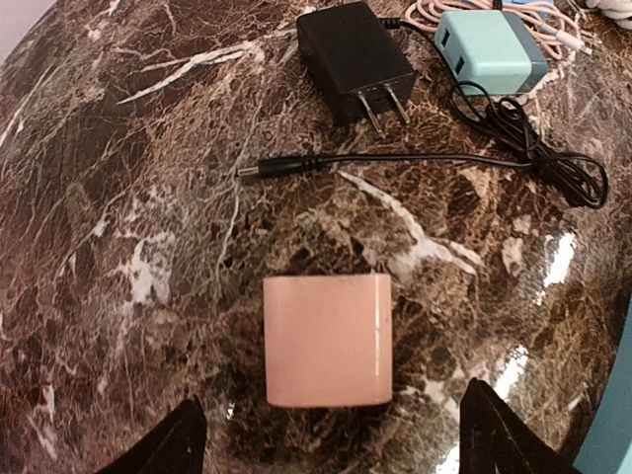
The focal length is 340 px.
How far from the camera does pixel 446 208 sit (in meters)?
0.13

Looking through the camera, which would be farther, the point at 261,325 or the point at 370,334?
the point at 261,325

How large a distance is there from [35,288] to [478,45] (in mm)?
245

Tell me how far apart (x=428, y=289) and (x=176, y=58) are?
0.17 m

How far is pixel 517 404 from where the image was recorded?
0.382 feet

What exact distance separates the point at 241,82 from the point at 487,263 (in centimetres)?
13.8

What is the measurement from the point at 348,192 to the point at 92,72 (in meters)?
0.17

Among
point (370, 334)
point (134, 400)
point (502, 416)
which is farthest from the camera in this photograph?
point (134, 400)

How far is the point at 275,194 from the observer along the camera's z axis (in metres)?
0.14

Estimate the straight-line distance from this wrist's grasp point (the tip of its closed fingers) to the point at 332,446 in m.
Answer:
0.04

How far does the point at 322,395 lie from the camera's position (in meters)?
0.10

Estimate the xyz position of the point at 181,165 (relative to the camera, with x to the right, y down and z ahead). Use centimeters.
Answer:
(-5.7, -3.3, 14.3)

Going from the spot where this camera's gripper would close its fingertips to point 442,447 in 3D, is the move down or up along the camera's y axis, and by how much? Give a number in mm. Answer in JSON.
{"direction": "down", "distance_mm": 33}

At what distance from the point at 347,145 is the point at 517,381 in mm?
127

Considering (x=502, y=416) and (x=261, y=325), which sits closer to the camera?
(x=502, y=416)

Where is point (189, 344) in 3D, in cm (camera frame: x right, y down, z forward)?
(-4.9, 4.3, 12.8)

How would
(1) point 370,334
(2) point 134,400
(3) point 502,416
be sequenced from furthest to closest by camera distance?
(2) point 134,400 > (1) point 370,334 > (3) point 502,416

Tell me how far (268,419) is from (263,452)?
0.052 ft

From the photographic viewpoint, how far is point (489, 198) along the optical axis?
0.438 feet

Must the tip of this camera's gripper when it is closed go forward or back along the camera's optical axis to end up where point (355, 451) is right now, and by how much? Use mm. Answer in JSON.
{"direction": "back", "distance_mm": 27}

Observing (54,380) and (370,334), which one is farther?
(54,380)

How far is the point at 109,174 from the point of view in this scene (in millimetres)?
144

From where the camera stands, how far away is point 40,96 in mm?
159

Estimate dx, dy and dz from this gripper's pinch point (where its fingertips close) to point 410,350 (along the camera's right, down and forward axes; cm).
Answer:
(3.8, -1.0, 3.2)

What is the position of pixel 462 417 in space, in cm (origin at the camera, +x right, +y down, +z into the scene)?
(4.9, 5.6, 8.9)

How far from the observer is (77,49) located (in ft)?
0.54

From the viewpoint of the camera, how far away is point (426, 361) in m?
0.12
